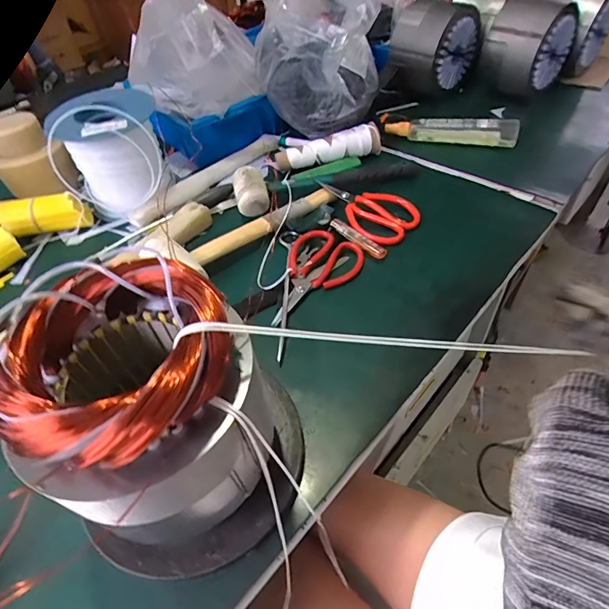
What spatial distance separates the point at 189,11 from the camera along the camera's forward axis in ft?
1.890

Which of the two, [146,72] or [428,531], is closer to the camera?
[428,531]

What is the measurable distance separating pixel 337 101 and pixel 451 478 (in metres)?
0.904

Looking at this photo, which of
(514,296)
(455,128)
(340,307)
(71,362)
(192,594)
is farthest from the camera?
(514,296)

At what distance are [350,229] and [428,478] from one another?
29.86 inches

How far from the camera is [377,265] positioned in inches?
21.04

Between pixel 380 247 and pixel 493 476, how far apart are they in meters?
0.791

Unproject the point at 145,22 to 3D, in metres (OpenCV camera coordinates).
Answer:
(-0.236, -0.420, 0.613)

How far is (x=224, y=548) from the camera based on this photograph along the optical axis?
0.321 meters

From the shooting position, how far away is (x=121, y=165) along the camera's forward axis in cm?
59.8

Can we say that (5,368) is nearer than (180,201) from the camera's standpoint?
Yes

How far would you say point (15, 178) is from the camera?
0.616 m

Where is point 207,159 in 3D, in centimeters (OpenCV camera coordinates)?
(-16.7, -25.0, 71.3)

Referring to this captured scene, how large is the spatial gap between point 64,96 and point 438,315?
60.27 inches

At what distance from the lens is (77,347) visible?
0.285 meters

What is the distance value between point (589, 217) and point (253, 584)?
1735mm

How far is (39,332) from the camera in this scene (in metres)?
0.249

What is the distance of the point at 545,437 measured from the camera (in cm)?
10.9

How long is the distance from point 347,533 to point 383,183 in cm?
49.3

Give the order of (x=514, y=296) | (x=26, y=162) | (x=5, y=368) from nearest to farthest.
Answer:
(x=5, y=368)
(x=26, y=162)
(x=514, y=296)

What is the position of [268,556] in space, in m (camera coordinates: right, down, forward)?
(-0.028, 0.199, 0.326)

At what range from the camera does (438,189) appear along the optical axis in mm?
622

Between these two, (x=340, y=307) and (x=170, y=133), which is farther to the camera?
(x=170, y=133)
